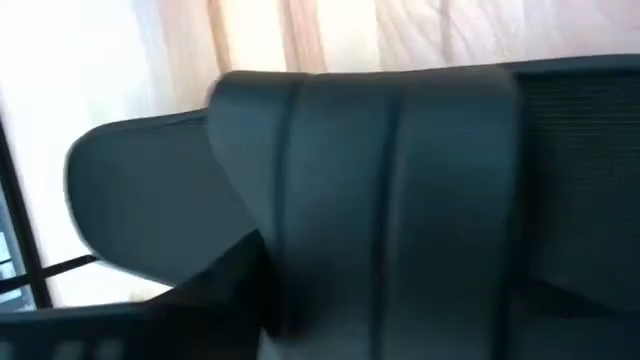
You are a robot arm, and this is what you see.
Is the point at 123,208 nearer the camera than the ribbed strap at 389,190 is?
nope
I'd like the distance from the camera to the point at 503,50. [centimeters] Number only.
10.1
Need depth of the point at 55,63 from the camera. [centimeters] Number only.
31.3
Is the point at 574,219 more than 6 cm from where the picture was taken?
yep
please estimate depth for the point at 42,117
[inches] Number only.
14.4
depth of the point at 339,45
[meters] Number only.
0.133
